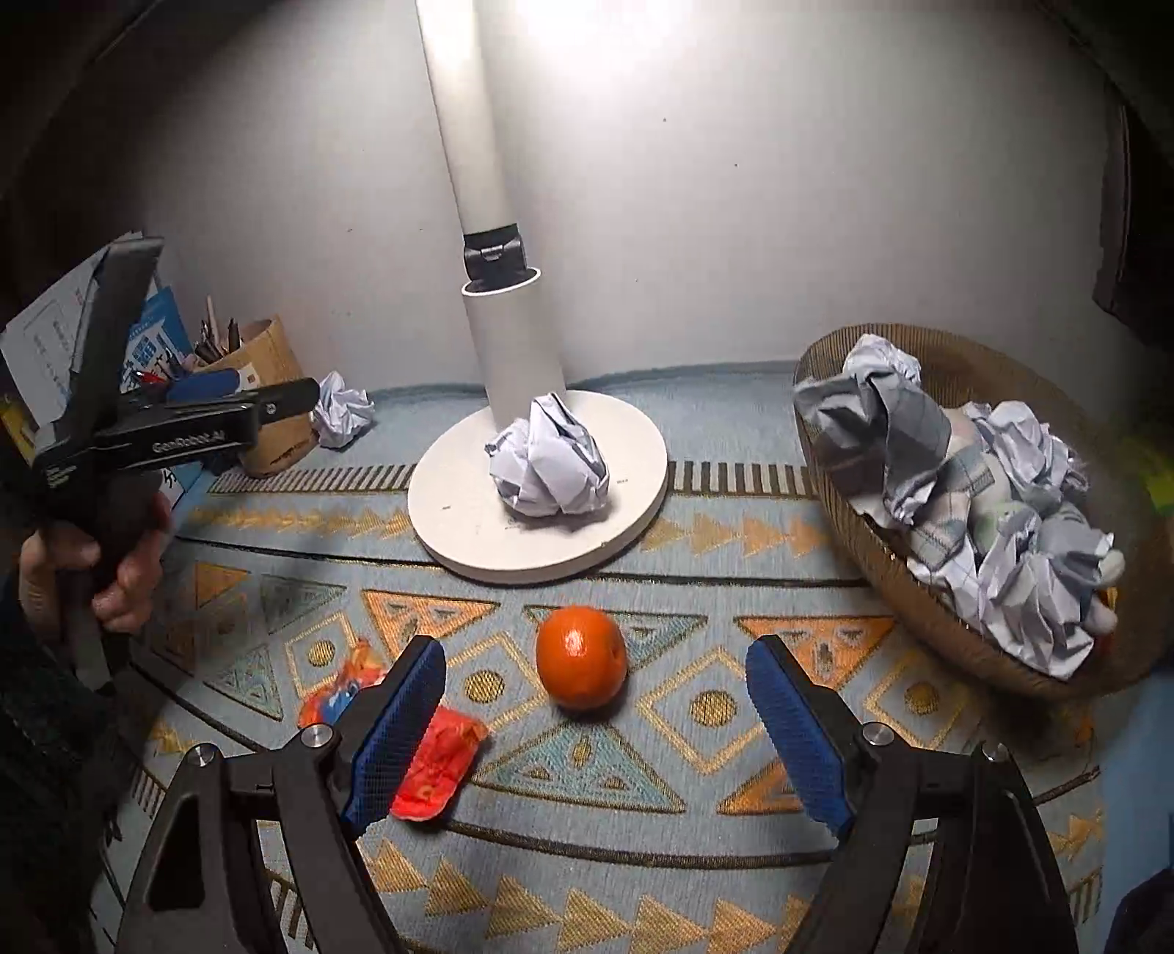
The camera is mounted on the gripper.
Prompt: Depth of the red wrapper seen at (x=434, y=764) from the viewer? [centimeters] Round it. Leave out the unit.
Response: 15

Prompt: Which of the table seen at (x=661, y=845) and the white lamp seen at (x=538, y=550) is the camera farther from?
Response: white lamp

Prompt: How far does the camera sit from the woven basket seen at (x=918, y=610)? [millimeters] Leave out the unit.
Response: 126

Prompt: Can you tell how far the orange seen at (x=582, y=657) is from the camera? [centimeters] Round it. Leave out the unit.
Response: 16

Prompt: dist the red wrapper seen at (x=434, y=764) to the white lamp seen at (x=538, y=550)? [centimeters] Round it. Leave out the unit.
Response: 11

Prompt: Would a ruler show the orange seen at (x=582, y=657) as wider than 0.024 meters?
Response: yes

